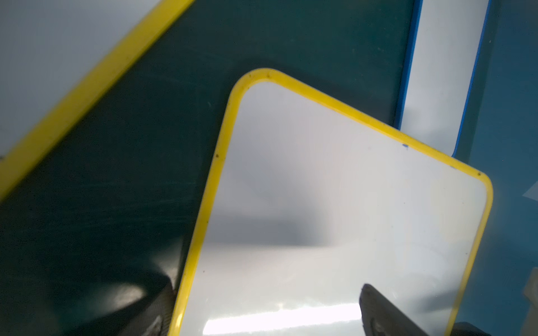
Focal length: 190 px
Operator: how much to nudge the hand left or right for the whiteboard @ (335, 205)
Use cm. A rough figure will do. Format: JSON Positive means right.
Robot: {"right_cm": 4}
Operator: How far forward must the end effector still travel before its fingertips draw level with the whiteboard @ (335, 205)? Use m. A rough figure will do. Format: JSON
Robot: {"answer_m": 0.04}
